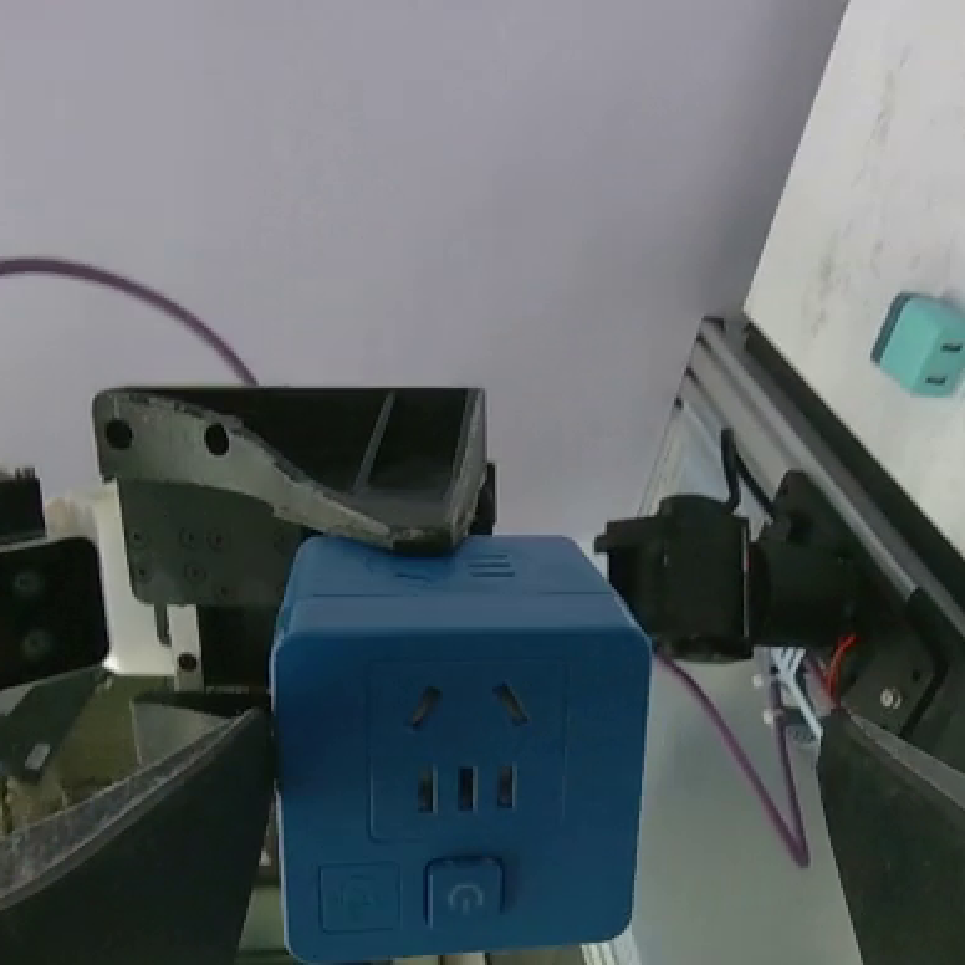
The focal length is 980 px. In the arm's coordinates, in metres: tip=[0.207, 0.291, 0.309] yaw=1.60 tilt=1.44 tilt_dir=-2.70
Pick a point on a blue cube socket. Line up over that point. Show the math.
Blue cube socket: pixel (458, 695)
Where the gripper would land: (562, 735)
Offset right in the picture ~ -0.003 m
Offset up in the picture ~ 0.006 m
Picture right, in the arm's axes = (cos(yaw), sin(yaw)) = (cos(1.60), sin(1.60)) = (-0.029, 1.000)
Picture up, in the arm's axes = (-sin(yaw), cos(yaw)) = (-1.000, -0.029)
Move = offset right * picture right + offset up * picture up = -0.003 * (-0.029, 1.000) + 0.006 * (-1.000, -0.029) = (-0.006, -0.003) m
Goal = tip + move = (0.207, 0.291) + (-0.006, -0.003) = (0.201, 0.288) m
Distance to move = sqrt((-0.006)**2 + (-0.003)**2) = 0.007 m
Already lined up (within 0.02 m)? 0.007 < 0.02, so yes
